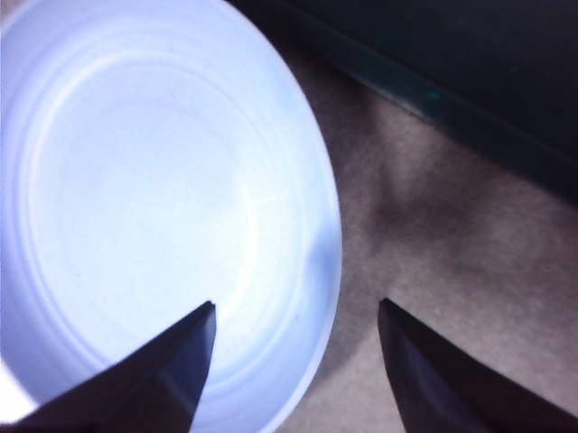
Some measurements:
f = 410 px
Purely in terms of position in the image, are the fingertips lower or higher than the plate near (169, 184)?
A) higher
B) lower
B) lower

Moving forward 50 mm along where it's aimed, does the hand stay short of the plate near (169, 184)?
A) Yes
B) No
A) Yes

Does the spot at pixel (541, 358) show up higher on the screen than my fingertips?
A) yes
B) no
B) no

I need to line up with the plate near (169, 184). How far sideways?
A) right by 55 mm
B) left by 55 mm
B) left by 55 mm

